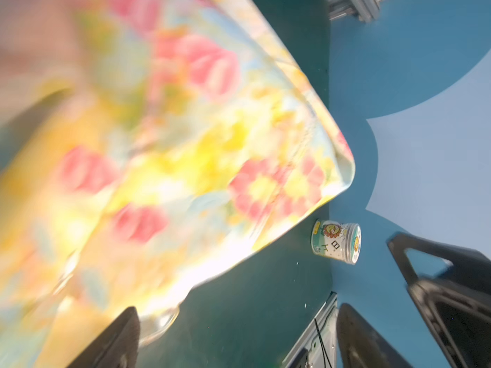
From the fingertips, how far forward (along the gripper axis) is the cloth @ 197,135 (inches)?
about 2.9 inches
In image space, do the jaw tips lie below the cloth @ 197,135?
yes
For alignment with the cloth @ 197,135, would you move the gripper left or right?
left
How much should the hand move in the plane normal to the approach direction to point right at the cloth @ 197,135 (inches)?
left by 1.0 inches / up by 1.5 inches
